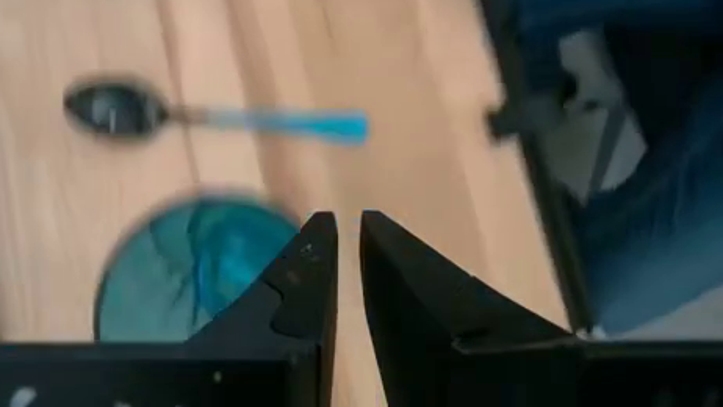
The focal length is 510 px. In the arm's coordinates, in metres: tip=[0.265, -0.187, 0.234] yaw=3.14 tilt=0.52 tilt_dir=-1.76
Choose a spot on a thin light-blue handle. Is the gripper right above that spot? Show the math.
Thin light-blue handle: at (340, 126)
Where the gripper would land: (284, 231)
Offset right in the image: about 0.038 m
Offset up in the image: about 0.072 m
Image right, in the arm's axes = (cos(yaw), sin(yaw)) = (cos(3.14), sin(3.14)) = (-1.000, 0.002)
Image up, in the arm's axes = (-sin(yaw), cos(yaw)) = (-0.002, -1.000)
Move = offset right * image right + offset up * image up = 0.038 * (-1.000, 0.002) + 0.072 * (-0.002, -1.000) = (-0.038, -0.072) m
Target = tip + move = (0.265, -0.187) + (-0.038, -0.072) = (0.227, -0.259) m
Distance to move = sqrt((-0.038)^2 + (-0.072)^2) = 0.081 m
Lined up (within 0.02 m)? 0.081 >= 0.02, so no
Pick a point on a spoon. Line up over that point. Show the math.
Spoon: at (118, 108)
Where the gripper would land: (284, 231)
Offset right in the image: about -0.111 m
Offset up in the image: about 0.080 m
Image right, in the arm's axes = (cos(yaw), sin(yaw)) = (cos(3.14), sin(3.14)) = (-1.000, 0.002)
Image up, in the arm's axes = (-sin(yaw), cos(yaw)) = (-0.002, -1.000)
Move = offset right * image right + offset up * image up = -0.111 * (-1.000, 0.002) + 0.080 * (-0.002, -1.000) = (0.111, -0.080) m
Target = tip + move = (0.265, -0.187) + (0.111, -0.080) = (0.376, -0.267) m
Distance to move = sqrt(0.111^2 + (-0.080)^2) = 0.137 m
Lined up before the move (within 0.02 m)? 0.137 >= 0.02, so no
